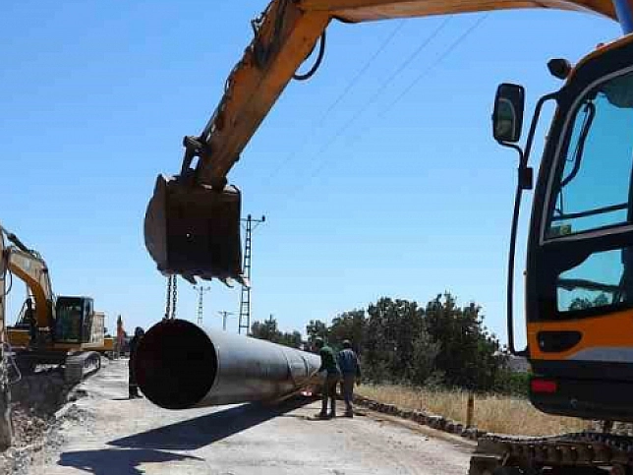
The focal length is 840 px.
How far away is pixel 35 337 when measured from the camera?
20.8 m

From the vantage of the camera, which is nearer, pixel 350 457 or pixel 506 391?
pixel 350 457

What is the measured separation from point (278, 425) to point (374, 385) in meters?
9.84

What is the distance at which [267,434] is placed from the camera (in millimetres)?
12029

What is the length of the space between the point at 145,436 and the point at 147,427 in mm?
900

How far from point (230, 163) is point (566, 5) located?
4944 mm

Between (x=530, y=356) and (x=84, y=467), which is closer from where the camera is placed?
(x=530, y=356)

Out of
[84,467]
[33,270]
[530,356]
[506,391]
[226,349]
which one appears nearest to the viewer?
[530,356]

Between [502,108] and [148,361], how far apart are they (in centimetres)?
775

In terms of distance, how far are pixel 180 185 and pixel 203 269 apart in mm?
1097

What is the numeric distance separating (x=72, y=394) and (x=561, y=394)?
46.8 ft

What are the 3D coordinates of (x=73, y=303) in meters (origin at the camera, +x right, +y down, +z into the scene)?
(-6.56, 1.78, 22.01)

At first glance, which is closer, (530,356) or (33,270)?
(530,356)

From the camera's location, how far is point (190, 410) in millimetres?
13874

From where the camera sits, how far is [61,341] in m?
21.2

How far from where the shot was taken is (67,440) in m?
10.9

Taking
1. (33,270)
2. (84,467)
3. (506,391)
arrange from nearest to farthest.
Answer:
1. (84,467)
2. (33,270)
3. (506,391)

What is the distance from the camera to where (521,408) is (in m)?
15.3

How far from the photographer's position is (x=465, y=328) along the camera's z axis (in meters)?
30.7

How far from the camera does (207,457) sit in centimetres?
976

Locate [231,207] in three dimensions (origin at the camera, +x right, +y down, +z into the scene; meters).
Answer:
(-1.10, -0.35, 10.60)

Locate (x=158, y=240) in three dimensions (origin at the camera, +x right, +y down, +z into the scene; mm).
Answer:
(-2005, 48, 10481)

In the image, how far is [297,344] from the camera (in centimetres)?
4129
